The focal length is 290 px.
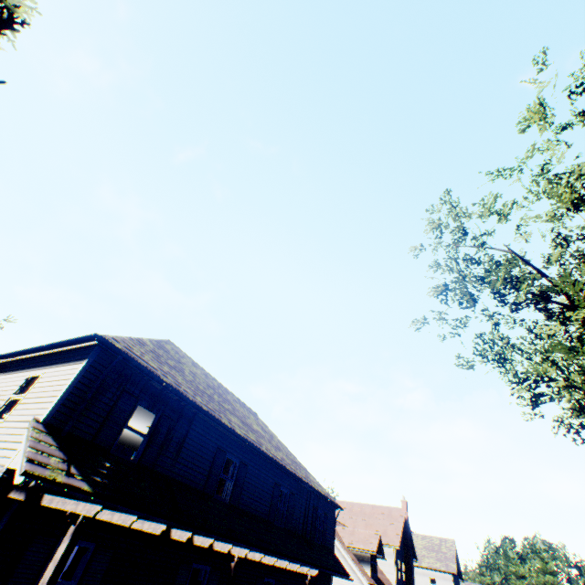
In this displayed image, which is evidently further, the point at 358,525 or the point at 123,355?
the point at 358,525

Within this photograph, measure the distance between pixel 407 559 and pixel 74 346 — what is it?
4283 centimetres

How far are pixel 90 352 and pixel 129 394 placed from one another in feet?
5.80

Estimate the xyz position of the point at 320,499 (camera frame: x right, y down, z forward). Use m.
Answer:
(1.81, 13.46, 19.02)

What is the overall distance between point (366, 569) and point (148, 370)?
28168 mm

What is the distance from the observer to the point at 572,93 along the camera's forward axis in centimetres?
1168

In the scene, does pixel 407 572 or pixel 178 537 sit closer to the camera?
pixel 178 537

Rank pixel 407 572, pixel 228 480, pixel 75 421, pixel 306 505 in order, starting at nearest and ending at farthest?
1. pixel 75 421
2. pixel 228 480
3. pixel 306 505
4. pixel 407 572

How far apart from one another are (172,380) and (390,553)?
35051 mm

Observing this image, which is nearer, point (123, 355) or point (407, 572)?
point (123, 355)

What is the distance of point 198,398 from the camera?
1204 centimetres

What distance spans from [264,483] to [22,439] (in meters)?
10.7

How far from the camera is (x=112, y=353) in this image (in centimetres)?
898

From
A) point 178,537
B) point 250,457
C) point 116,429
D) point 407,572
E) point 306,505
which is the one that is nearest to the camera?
point 178,537

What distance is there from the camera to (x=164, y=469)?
32.6 ft

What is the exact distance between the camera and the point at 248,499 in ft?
43.2

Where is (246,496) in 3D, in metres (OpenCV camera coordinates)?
(-2.07, 9.15, 13.10)

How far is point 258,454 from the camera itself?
46.9 feet

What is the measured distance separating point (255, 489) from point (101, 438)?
27.2ft

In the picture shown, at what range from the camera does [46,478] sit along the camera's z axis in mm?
6191

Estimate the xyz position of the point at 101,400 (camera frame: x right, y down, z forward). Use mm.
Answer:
(-5599, 3182, 8594)

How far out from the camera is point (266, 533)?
12859 millimetres

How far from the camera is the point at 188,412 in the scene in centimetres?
1123
